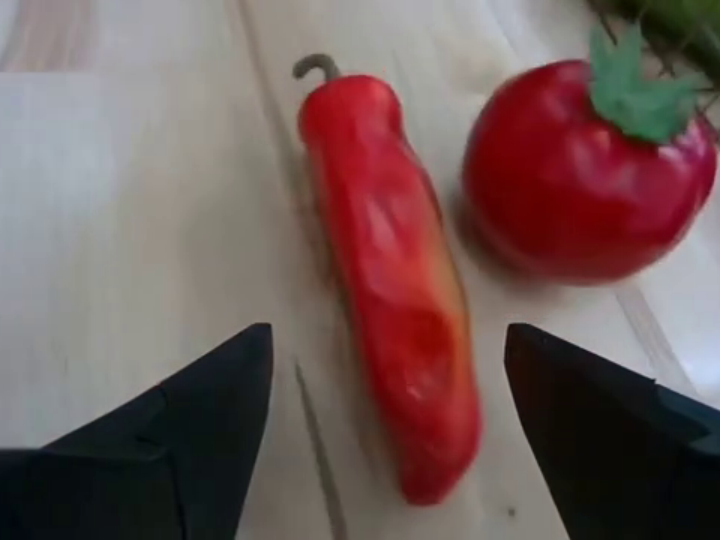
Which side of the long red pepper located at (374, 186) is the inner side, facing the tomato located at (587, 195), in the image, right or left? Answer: Right.
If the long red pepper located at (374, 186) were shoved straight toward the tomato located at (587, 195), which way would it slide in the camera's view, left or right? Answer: Right.
